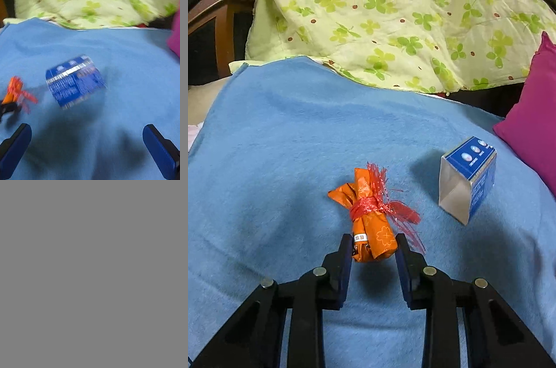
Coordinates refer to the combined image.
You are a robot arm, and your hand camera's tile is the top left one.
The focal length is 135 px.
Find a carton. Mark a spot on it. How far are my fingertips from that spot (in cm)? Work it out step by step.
Where the fingertips would meet: pixel (86, 122), depth: about 12.9 cm
Carton: pixel (75, 81), depth: about 22.1 cm
Ahead = object depth - fingertip depth = 22.1 - 12.9 = 9.2 cm
Right of the fingertips: about -1.9 cm
Down from the fingertips: about -4.2 cm
Straight-line distance = sqrt(ahead^2 + right^2 + down^2) = sqrt(9.2^2 + (-1.9)^2 + (-4.2)^2) = 10.3 cm
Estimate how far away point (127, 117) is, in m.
0.189
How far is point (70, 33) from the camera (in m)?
0.508
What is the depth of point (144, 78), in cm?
25.1
